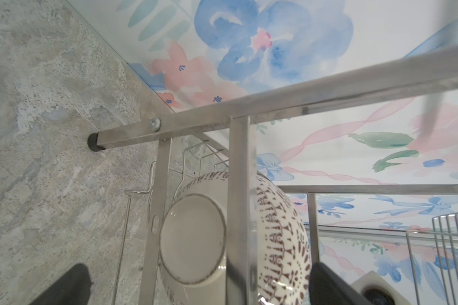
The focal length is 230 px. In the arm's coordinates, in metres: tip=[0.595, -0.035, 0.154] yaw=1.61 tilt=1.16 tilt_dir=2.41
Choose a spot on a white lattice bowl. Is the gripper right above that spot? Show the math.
White lattice bowl: pixel (287, 275)
Going straight down, the gripper lands at: (37, 248)
Gap right in the picture ≈ 0.064 m
Gap up in the picture ≈ -0.011 m
Picture right, in the arm's axes = (cos(yaw), sin(yaw)) = (cos(1.61), sin(1.61)) = (-0.039, 0.999)
Picture up, in the arm's axes = (-sin(yaw), cos(yaw)) = (-0.999, -0.039)
Move = gap right × picture right + gap up × picture up = 0.064 × (-0.039, 0.999) + (-0.011) × (-0.999, -0.039) = (0.008, 0.064) m
Target = tip + move = (0.595, -0.035) + (0.008, 0.064) = (0.603, 0.029) m
Length of the move = √(0.008² + 0.064²) = 0.064 m
Lined up (within 0.02 m)? 0.064 ≥ 0.02, so no
